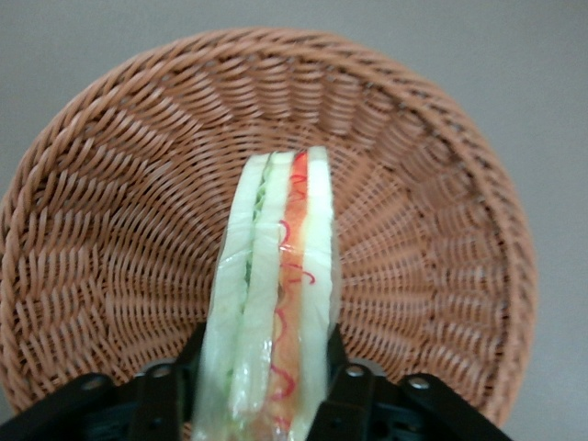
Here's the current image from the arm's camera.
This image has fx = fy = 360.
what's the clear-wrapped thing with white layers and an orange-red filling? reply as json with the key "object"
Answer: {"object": "sandwich"}
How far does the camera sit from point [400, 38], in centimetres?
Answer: 23.4 cm
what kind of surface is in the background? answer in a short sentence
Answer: it's a plain grey surface.
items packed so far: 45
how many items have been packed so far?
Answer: 45 items
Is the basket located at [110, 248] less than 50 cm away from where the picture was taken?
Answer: yes
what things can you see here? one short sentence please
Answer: there's a wrapped sandwich, a round wicker basket and the black jaws of a gripper.
